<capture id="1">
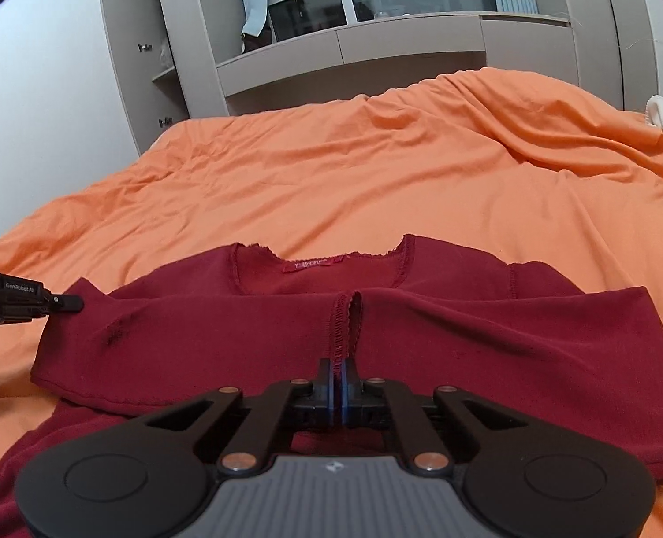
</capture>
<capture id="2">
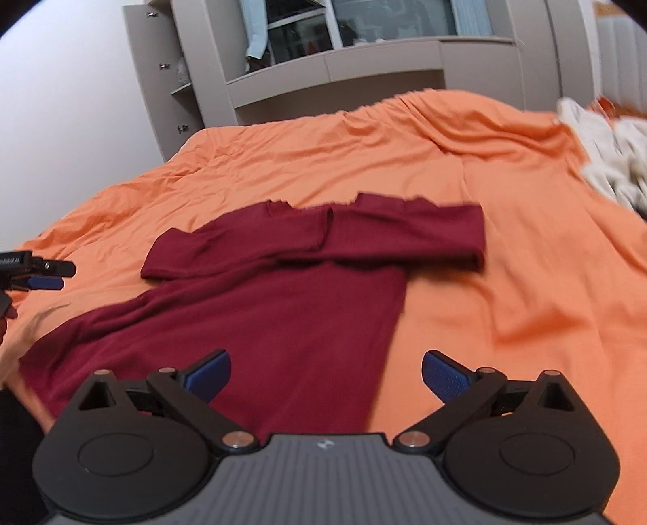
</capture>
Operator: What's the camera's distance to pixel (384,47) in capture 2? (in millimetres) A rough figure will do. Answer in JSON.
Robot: {"result_mm": 1302}
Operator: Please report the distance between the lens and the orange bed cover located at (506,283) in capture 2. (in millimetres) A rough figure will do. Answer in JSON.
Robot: {"result_mm": 274}
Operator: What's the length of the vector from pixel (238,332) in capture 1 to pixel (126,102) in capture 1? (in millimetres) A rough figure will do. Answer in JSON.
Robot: {"result_mm": 2045}
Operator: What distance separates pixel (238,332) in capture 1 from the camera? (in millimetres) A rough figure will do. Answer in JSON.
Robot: {"result_mm": 214}
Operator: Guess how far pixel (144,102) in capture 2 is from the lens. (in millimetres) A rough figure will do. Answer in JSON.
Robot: {"result_mm": 1570}
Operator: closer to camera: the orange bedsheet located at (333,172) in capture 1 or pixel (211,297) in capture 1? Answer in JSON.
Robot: {"result": "pixel (211,297) in capture 1"}
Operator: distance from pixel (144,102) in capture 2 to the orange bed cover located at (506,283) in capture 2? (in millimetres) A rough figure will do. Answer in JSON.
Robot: {"result_mm": 2350}
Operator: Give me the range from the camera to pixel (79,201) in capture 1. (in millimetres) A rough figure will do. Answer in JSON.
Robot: {"result_mm": 699}
